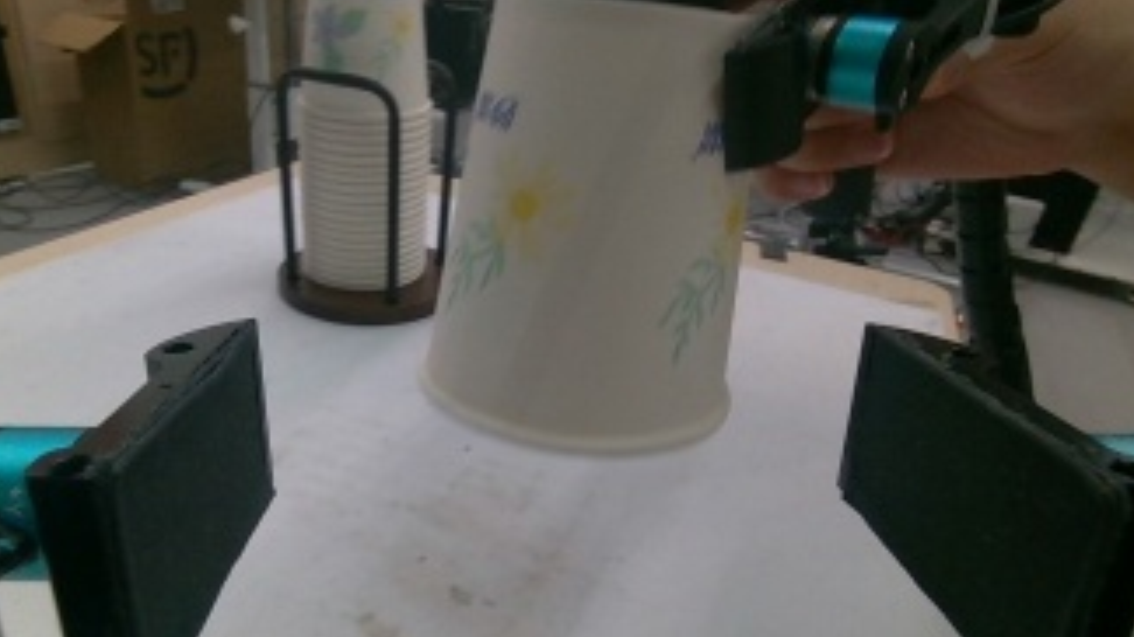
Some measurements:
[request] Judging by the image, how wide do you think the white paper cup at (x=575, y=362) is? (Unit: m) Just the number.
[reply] 0.054
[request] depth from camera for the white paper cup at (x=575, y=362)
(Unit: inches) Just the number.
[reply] 5.5
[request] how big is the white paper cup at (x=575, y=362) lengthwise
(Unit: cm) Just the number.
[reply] 7.8
